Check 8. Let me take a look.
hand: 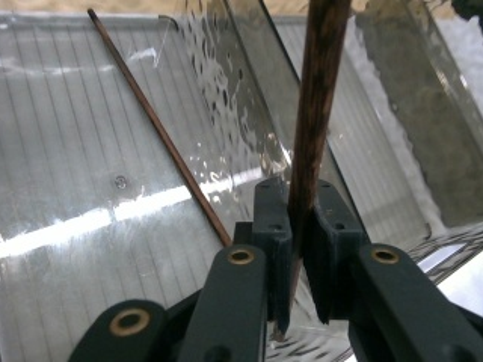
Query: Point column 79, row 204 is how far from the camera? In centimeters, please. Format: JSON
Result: {"answer_cm": 20.1}
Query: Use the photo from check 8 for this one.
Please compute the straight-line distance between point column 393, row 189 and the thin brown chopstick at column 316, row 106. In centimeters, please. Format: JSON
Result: {"answer_cm": 26.8}
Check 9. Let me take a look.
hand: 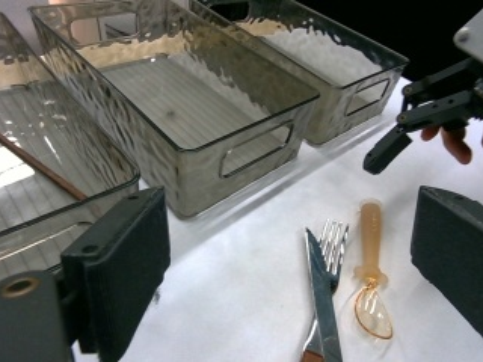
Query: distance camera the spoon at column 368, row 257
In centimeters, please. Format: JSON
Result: {"answer_cm": 25.6}
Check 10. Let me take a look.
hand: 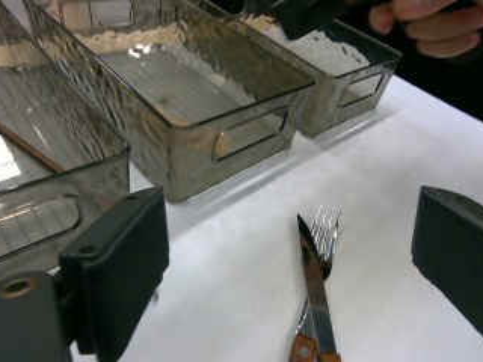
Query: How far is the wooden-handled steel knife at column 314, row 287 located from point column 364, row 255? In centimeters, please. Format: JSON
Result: {"answer_cm": 6.2}
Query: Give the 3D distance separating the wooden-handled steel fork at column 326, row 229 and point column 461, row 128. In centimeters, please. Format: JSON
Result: {"answer_cm": 32.2}
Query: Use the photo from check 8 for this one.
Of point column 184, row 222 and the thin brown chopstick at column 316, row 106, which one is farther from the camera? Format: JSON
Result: {"answer": "point column 184, row 222"}
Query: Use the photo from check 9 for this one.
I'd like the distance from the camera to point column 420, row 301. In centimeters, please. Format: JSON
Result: {"answer_cm": 24.6}
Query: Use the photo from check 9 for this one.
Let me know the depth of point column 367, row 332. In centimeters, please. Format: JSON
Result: {"answer_cm": 22.4}
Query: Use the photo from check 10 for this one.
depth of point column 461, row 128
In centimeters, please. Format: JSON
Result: {"answer_cm": 44.7}
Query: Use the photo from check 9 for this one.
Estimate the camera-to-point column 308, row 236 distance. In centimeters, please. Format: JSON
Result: {"answer_cm": 26.9}
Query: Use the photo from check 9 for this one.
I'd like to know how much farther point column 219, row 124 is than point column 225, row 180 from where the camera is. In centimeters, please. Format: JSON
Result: {"answer_cm": 9.3}
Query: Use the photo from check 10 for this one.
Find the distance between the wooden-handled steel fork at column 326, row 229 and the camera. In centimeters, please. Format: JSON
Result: {"answer_cm": 27.2}
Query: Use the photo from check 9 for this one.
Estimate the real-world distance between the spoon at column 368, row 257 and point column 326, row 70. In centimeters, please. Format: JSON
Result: {"answer_cm": 31.9}
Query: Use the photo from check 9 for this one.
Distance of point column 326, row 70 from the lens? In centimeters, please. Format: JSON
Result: {"answer_cm": 48.0}
